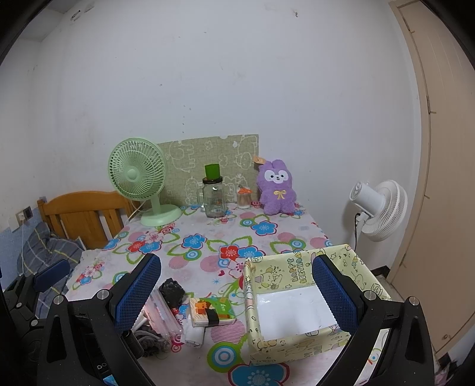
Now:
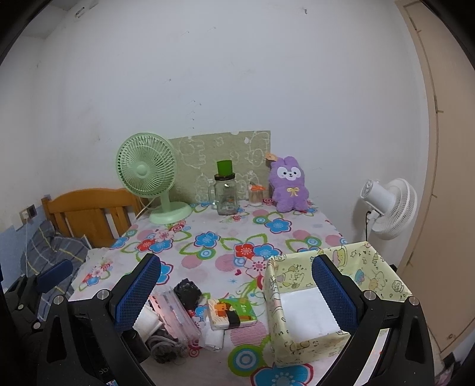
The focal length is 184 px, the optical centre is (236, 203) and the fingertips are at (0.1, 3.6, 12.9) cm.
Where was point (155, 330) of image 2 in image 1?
[139, 326]
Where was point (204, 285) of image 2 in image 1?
[189, 285]
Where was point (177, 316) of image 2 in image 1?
[160, 313]
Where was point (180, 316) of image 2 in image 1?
[163, 313]
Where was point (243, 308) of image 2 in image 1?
[222, 307]
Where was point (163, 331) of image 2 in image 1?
[148, 327]
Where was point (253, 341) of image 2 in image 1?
[231, 339]
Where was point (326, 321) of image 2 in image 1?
[306, 322]
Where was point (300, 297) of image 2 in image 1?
[280, 298]
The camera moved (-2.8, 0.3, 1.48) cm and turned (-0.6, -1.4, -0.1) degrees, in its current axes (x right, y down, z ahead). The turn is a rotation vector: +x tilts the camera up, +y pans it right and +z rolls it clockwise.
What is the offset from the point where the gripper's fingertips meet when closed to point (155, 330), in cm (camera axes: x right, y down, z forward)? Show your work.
Same point in image 1: (139, 326)
Lens distortion: too large to triangulate
Depth by eye ≈ 20.5 cm
Right of the camera ≈ -12.1 cm
Down from the camera ≈ 19.0 cm
From the fingertips = (right, down, depth) - fingertips = (-12.1, 19.0, 20.5) - (0.1, 3.6, 12.9) = (-12.2, 15.4, 7.6) cm
Between the fingers? no
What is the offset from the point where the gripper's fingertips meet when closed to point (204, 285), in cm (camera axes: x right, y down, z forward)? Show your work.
Same point in image 1: (189, 285)
Lens distortion: too large to triangulate
Depth by eye ≈ 35.2 cm
Right of the camera ≈ -6.5 cm
Down from the camera ≈ 17.0 cm
From the fingertips = (right, down, depth) - fingertips = (-6.5, 17.0, 35.2) - (0.1, 3.6, 12.9) = (-6.6, 13.4, 22.3) cm
Between the fingers? no
